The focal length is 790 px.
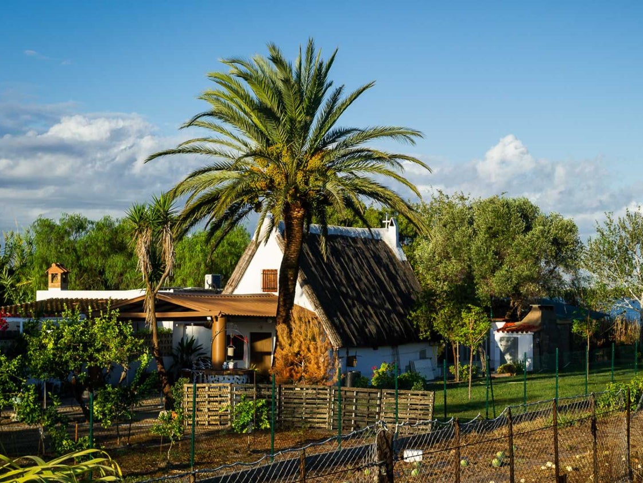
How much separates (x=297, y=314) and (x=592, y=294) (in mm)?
24448

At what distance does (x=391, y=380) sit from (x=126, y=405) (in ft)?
40.3

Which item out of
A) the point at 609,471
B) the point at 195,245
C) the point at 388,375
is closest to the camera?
the point at 609,471

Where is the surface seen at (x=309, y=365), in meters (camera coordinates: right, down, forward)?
(-0.37, 3.85, 24.71)

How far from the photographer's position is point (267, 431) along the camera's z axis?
66.9 feet

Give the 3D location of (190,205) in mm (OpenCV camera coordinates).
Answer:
(-3914, -1076, 23801)

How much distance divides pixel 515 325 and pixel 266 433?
23797 mm

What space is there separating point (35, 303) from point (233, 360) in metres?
8.82

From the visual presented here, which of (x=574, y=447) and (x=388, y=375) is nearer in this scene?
(x=574, y=447)

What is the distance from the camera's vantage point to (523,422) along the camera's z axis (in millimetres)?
20099

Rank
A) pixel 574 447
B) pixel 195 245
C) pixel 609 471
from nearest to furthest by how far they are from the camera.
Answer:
1. pixel 609 471
2. pixel 574 447
3. pixel 195 245

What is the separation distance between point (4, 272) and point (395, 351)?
1053 inches

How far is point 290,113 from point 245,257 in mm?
10701

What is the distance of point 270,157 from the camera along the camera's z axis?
23774 mm

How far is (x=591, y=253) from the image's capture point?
51.8 metres

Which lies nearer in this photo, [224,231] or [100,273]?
[224,231]

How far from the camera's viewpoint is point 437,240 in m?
50.3

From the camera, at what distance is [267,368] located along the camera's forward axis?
30.8 m

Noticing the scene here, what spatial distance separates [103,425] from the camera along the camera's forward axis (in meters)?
16.7

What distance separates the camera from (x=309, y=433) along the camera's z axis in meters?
20.2

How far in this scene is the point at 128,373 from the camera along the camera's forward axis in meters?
29.0

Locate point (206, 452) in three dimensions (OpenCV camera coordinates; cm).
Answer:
(-255, 466, 1758)

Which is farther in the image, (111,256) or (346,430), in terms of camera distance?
(111,256)
